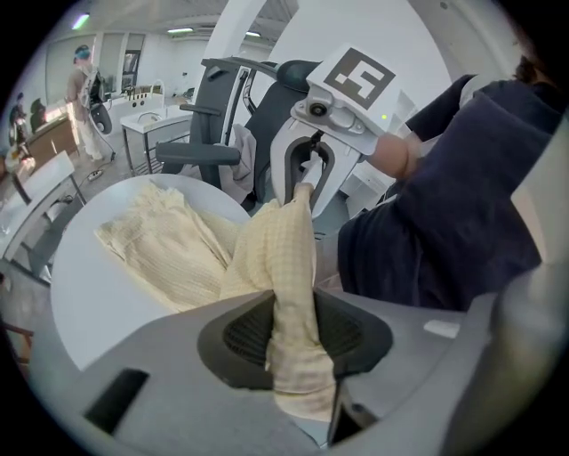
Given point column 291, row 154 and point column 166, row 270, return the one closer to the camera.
Point column 291, row 154.

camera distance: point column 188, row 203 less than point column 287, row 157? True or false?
False.

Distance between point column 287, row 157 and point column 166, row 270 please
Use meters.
0.258 m.

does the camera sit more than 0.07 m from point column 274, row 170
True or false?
True.

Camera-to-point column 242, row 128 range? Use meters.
0.581 m.

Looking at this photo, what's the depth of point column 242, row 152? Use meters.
0.613 m.

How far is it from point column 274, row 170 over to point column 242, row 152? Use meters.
0.588 m.

